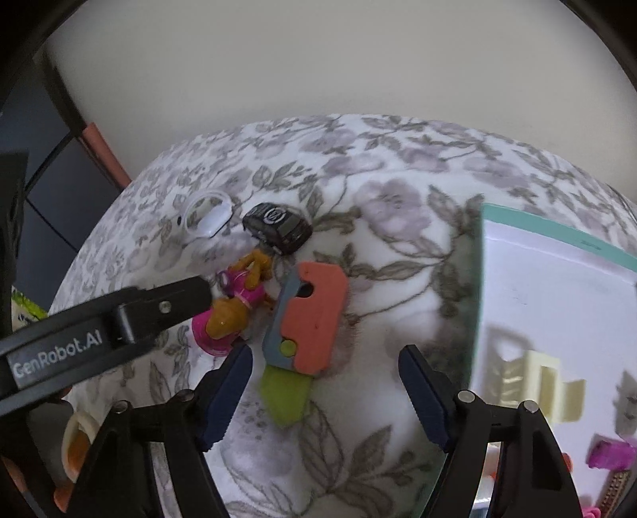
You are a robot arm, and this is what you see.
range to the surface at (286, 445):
12.1cm
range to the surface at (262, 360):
15.4cm
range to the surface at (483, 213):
13.3cm
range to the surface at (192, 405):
6.3cm
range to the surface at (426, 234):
17.1cm
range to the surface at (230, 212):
24.0cm
